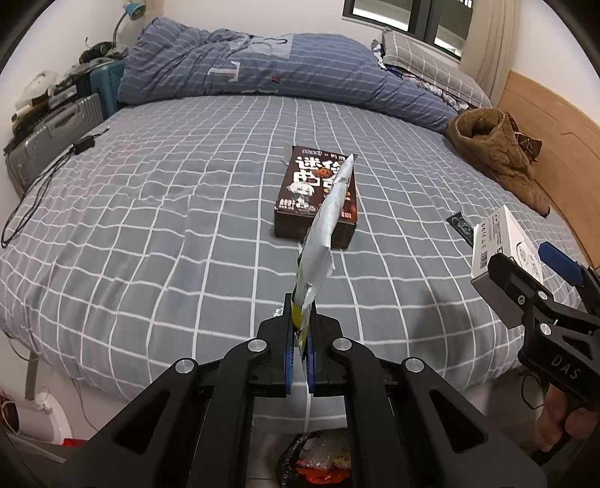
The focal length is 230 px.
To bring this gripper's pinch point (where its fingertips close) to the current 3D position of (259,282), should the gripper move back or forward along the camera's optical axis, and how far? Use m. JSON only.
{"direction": "forward", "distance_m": 0.088}

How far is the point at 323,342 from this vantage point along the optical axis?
0.077m

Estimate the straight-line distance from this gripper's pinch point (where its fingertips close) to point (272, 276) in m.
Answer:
0.099

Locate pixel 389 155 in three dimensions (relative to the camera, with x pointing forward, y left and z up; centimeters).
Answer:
(49.2, -21.8, 21.9)

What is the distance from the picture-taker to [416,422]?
4.0cm

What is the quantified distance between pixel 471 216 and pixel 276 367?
18.76 inches

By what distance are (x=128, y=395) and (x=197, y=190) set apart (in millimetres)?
282

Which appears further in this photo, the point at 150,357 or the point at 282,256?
the point at 282,256

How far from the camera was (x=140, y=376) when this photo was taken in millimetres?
151

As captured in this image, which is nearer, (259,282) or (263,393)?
(263,393)

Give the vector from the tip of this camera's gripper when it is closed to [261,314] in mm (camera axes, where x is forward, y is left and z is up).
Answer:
(66, 32, -25)

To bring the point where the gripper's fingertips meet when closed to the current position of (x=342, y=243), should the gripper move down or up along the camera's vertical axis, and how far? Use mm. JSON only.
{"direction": "up", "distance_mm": 38}

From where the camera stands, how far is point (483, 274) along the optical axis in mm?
118

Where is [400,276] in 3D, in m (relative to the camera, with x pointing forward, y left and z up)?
(0.244, -0.117, -0.034)

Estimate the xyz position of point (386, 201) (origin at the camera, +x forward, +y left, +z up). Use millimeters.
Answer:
(345, -141, 73)

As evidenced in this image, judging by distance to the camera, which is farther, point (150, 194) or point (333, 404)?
point (150, 194)

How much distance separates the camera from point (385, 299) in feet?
0.725

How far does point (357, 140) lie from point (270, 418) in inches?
22.91

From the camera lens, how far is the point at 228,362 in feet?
0.203

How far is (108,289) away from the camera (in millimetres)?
185

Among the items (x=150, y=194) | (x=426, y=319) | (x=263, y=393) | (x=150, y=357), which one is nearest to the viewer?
(x=263, y=393)

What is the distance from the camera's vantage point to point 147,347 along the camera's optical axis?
160 millimetres

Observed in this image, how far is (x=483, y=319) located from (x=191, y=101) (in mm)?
1009

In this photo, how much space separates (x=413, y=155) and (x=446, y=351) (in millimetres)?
512

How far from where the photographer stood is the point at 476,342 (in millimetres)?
192

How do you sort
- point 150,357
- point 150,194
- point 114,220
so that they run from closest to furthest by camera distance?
point 150,357
point 114,220
point 150,194

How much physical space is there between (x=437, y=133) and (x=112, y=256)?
113.3cm
